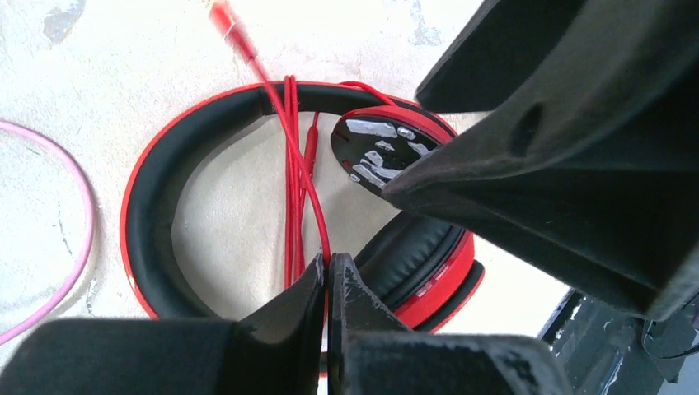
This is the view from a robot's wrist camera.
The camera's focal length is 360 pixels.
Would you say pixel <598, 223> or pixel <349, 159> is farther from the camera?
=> pixel <349, 159>
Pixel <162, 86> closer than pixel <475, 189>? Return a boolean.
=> false
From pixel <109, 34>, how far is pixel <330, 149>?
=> approx. 15 centimetres
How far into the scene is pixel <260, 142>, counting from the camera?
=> approx. 23 centimetres
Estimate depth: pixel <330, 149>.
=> approx. 25 centimetres
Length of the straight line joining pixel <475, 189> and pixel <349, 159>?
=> approx. 14 centimetres
